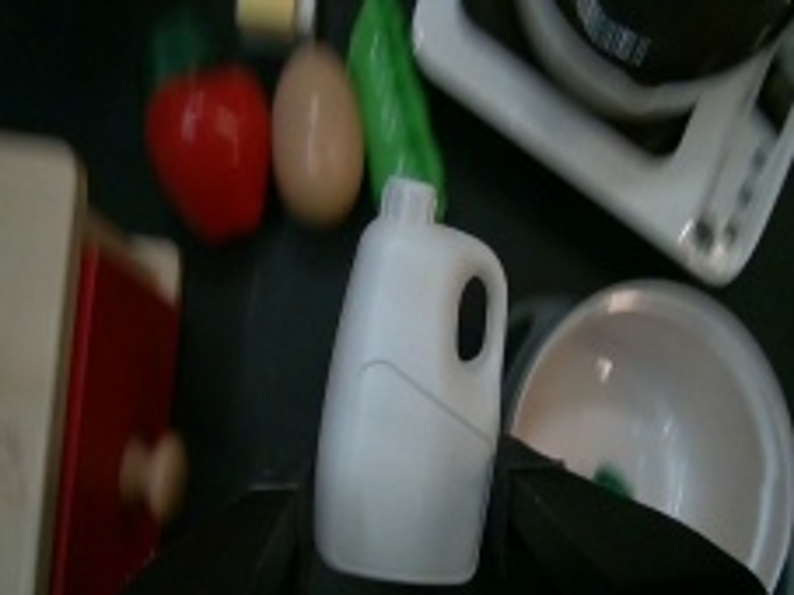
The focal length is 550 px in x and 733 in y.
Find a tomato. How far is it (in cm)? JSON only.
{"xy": [211, 141], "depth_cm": 21.5}
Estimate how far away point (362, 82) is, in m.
0.233
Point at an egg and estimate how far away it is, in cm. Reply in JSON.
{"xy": [316, 134], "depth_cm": 22.1}
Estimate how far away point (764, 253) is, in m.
0.258
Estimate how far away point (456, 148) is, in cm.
25.6
